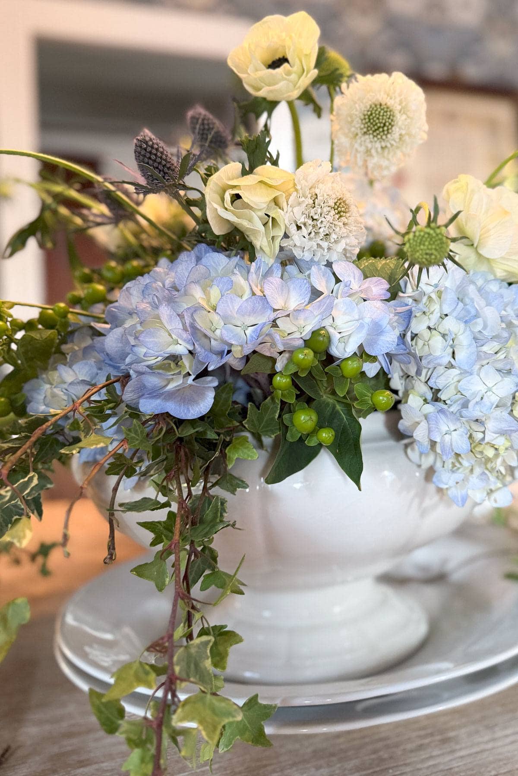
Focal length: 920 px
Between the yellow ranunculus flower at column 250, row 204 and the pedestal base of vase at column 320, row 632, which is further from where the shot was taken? The pedestal base of vase sits farther back.
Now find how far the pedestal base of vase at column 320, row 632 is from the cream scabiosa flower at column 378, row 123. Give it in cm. About 33.1 cm.
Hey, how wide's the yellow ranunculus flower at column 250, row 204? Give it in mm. Maybe 49 mm.
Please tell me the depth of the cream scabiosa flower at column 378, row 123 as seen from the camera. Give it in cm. 57.2 cm from the camera.
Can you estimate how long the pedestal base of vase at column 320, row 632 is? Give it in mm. close to 140 mm
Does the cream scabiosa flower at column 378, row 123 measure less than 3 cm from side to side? No.
